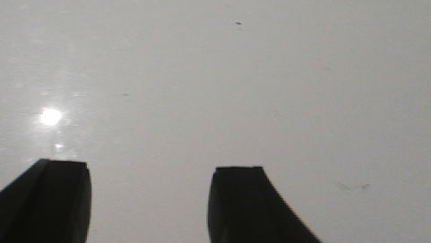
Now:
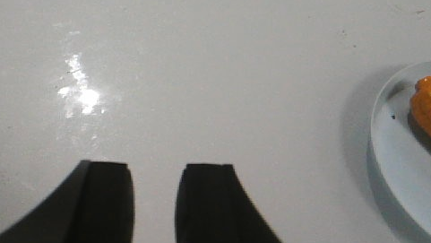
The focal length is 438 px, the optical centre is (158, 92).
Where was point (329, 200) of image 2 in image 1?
out of view
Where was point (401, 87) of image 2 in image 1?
out of view
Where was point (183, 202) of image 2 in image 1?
on the gripper
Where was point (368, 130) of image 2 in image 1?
out of view
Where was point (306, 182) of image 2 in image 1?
out of view
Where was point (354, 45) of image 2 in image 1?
out of view
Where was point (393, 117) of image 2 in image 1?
out of view
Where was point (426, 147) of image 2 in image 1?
out of view
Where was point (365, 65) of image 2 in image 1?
out of view
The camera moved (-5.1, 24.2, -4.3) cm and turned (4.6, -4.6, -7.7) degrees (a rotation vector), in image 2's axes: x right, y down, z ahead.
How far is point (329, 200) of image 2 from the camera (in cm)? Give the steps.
In image 1: out of view, so can't triangulate
Depth by eye: about 35.6 cm
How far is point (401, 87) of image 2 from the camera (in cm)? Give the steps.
In image 1: out of view, so can't triangulate
Depth by eye: about 41.1 cm
